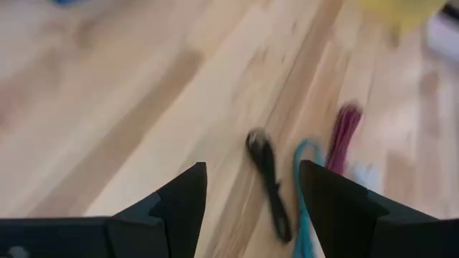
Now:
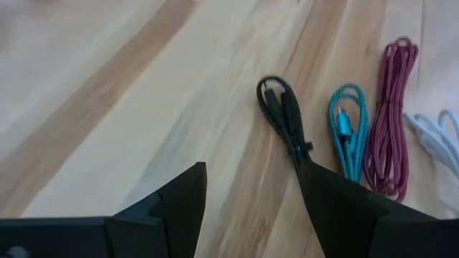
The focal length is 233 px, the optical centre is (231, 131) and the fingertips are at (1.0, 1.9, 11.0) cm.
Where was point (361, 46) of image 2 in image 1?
[324, 105]
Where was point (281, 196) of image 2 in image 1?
[257, 219]
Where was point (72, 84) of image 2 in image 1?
[111, 123]
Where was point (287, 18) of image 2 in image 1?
[271, 79]
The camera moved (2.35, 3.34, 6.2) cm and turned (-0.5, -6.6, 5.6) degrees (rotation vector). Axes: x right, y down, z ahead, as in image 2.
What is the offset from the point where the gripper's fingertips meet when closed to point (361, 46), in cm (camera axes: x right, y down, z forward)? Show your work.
Same point in image 1: (324, 105)
Lens distortion: small
Corrected for the turn = (324, 105) rotated by (0.5, 6.6, -5.6) degrees = (354, 91)
Parallax in y = 91 − 46 = 45 px
Pixels from centre = 91 − 131 = -40 px
Depth = (focal length × move down − pixels from centre × move ahead) / parallax = (233 × 3.34 − (-40) × 6.2) / 45 = (778.22 − (-248)) / 45 = 1026.22 / 45 = 22.8 cm
Right of the camera = (x − centre x) × depth / focal length = (361 − 231) × 22.8 / 233 = 12.7 cm
Down from the camera = (y − centre y) × depth / focal length = (46 − 131) × 22.8 / 233 = -8.3 cm
From the fingertips = (right, down, depth) − fingertips = (12.7, -8.3, 22.8) − (1.0, 1.9, 11.0) = (11.7, -10.2, 11.8) cm
Between the fingers? no
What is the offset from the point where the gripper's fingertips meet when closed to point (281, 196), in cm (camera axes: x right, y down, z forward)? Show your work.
Same point in image 1: (257, 219)
Lens distortion: small
Corrected for the turn = (257, 219) rotated by (0.5, 6.6, -5.6) degrees = (293, 214)
Parallax in y = 214 − 196 = 18 px
Pixels from centre = 214 − 131 = 83 px
Depth = (focal length × move down − pixels from centre × move ahead) / parallax = (233 × 3.34 − 83 × 6.2) / 18 = (778.22 − 514.6) / 18 = 263.62 / 18 = 14.6 cm
Right of the camera = (x − centre x) × depth / focal length = (281 − 231) × 14.6 / 233 = 3.1 cm
Down from the camera = (y − centre y) × depth / focal length = (196 − 131) × 14.6 / 233 = 4.1 cm
From the fingertips = (right, down, depth) − fingertips = (3.1, 4.1, 14.6) − (1.0, 1.9, 11.0) = (2.1, 2.2, 3.6) cm
Between the fingers? no
